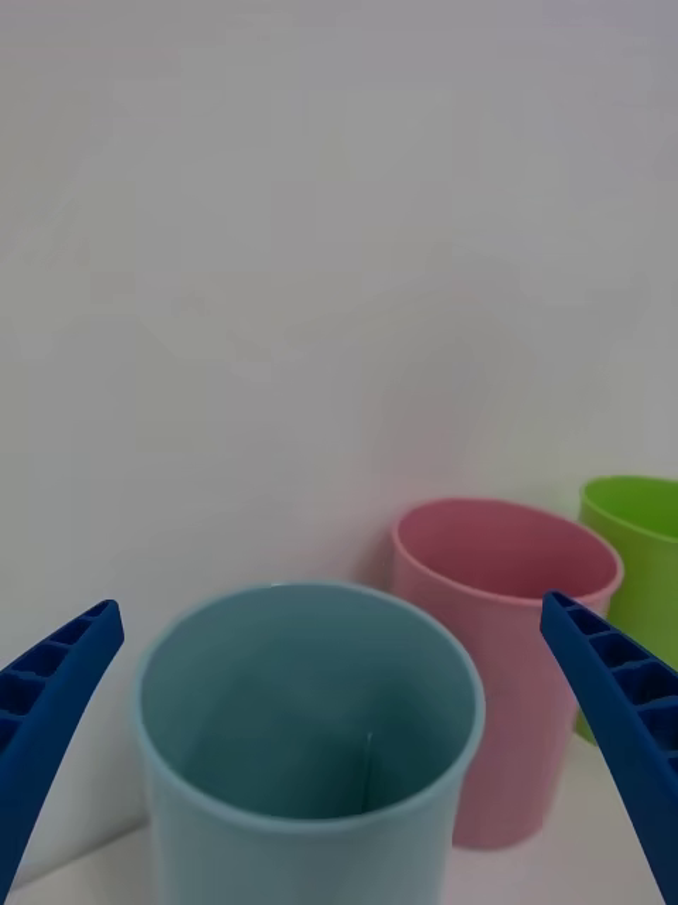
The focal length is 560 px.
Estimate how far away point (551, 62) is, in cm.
42.3
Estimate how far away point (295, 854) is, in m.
0.197
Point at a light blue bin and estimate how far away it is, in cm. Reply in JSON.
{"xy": [278, 743], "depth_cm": 36.7}
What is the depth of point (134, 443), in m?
0.331
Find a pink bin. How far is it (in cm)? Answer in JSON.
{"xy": [490, 576], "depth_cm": 48.9}
